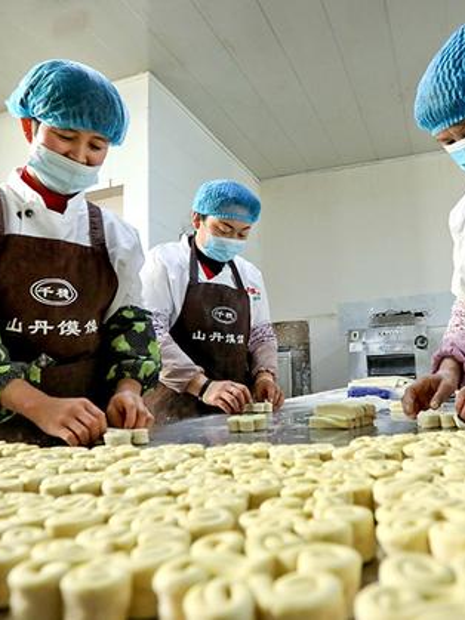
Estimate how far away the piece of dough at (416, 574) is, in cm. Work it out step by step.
Opposite edges: (378, 569), (455, 575)
Physical span ≈ 6.6 cm
Span in the image = √((455 - 378)² + (575 - 569)²) = 77 px
Focal length ≈ 510 px
Distance = focal length · physical span / span in the image = 510 · 6.6 / 77 = 43.7 cm
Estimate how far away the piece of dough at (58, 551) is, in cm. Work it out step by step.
Opposite edges: (33, 548), (94, 553)
Physical span ≈ 6.1 cm
Span in the image = √((94 - 33)² + (553 - 548)²) = 61 px
Distance = focal length · physical span / span in the image = 510 · 6.1 / 61 = 51.0 cm
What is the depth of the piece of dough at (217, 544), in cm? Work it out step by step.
Opposite edges: (191, 544), (244, 543)
Physical span ≈ 5.4 cm
Span in the image = √((244 - 191)² + (544 - 543)²) = 53 px
Distance = focal length · physical span / span in the image = 510 · 5.4 / 53 = 52.0 cm
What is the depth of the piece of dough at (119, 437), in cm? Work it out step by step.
Opposite edges: (103, 437), (131, 437)
Physical span ≈ 6.8 cm
Span in the image = 131 - 103 = 28 px
Distance = focal length · physical span / span in the image = 510 · 6.8 / 28 = 123.9 cm
